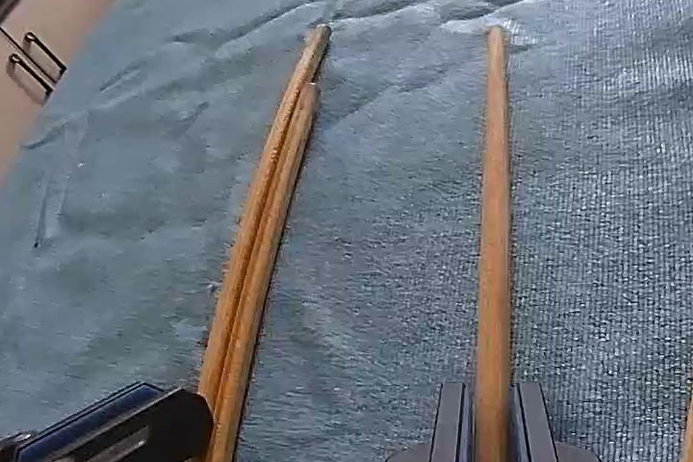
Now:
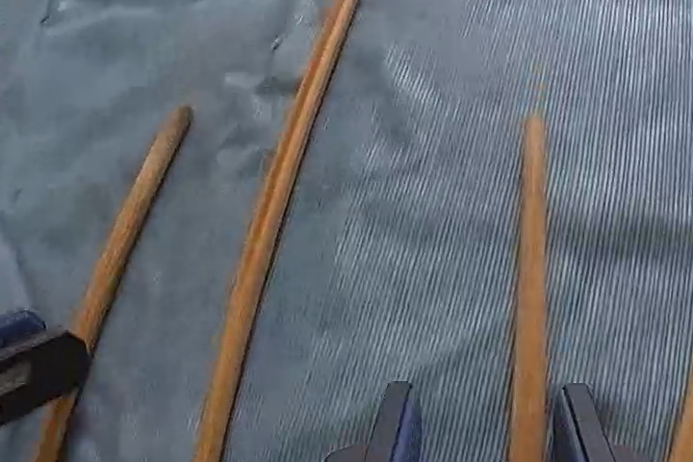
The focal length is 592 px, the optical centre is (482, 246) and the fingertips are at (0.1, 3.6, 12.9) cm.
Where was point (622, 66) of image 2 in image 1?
[553, 273]
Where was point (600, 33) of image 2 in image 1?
[529, 234]
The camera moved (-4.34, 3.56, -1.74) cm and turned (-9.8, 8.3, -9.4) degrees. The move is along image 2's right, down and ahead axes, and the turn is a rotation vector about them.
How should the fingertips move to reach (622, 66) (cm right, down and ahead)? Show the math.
Same point in image 1: (553, 273)
Lens distortion: small
Corrected for the turn = (553, 273) rotated by (9.8, -8.3, 9.4) degrees = (470, 176)
Shift in x = 470 − 622 = -152 px
Pixels from centre = 470 − 482 = -12 px
Depth = (focal length × move right − pixels from centre × move ahead) ÷ shift = (592 × (-4.34) − (-12) × (-1.74)) ÷ (-152) = (-2569.28 − 20.88) ÷ (-152) = -2590.16 ÷ (-152) = 17.0 cm
Right of the camera ≈ 4.2 cm
Down from the camera ≈ -5.4 cm
From the fingertips = (right, down, depth) − fingertips = (4.2, -5.4, 17.0) − (0.1, 3.6, 12.9) = (4.1, -9.0, 4.1) cm
Would the fingertips close on that exact spot? no
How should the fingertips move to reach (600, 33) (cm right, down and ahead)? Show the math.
Same point in image 1: (529, 234)
Lens distortion: noticeable, but triangulation still works here
Corrected for the turn = (529, 234) rotated by (9.8, -8.3, 9.4) degrees = (453, 133)
Shift in x = 453 − 600 = -147 px
Pixels from centre = 453 − 482 = -29 px
Depth = (focal length × move right − pixels from centre × move ahead) ÷ shift = (592 × (-4.34) − (-29) × (-1.74)) ÷ (-147) = (-2569.28 − 50.46) ÷ (-147) = -2619.74 ÷ (-147) = 17.8 cm
Right of the camera ≈ 3.8 cm
Down from the camera ≈ -6.8 cm
From the fingertips = (right, down, depth) − fingertips = (3.8, -6.8, 17.8) − (0.1, 3.6, 12.9) = (3.7, -10.4, 4.9) cm
Would the fingertips close on that exact spot? no
